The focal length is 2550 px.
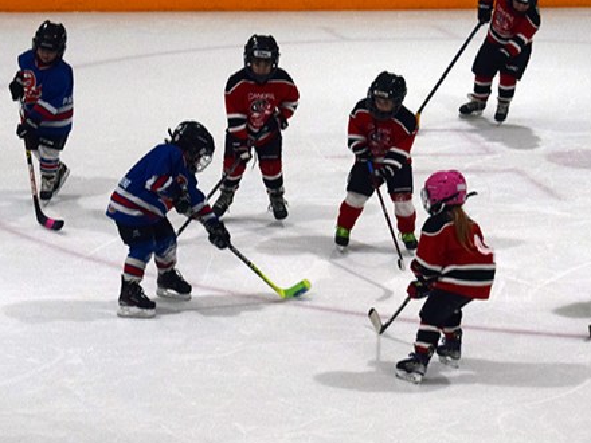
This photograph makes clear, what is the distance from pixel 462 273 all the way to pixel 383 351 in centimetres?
83

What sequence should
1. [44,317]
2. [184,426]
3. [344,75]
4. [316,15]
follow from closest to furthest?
[184,426]
[44,317]
[344,75]
[316,15]

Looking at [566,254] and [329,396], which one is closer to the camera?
[329,396]

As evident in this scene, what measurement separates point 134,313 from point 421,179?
12.7ft

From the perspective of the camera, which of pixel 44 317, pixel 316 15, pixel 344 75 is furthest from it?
pixel 316 15

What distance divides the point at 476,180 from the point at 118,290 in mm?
3398

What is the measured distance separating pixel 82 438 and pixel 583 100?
29.4 feet

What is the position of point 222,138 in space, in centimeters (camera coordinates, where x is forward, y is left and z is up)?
(1449, 42, 47)

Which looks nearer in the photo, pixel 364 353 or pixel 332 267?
pixel 364 353

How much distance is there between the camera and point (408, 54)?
18.4 metres

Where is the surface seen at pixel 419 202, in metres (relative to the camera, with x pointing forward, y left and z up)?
(12.93, -0.63, 0.10)

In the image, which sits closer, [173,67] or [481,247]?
[481,247]

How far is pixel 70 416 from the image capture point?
850 cm

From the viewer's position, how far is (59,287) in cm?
1060

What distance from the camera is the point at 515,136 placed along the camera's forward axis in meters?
15.1

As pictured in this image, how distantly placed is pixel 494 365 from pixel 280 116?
9.70 feet

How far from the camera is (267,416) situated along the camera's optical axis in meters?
8.57

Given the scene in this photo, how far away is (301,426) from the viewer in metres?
8.46

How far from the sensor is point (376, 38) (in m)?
19.3

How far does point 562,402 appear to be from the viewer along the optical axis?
8.91 meters

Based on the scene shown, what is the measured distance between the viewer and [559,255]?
1160 centimetres

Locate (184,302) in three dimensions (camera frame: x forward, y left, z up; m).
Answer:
(10.40, 0.45, -0.33)

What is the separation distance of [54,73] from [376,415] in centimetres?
424
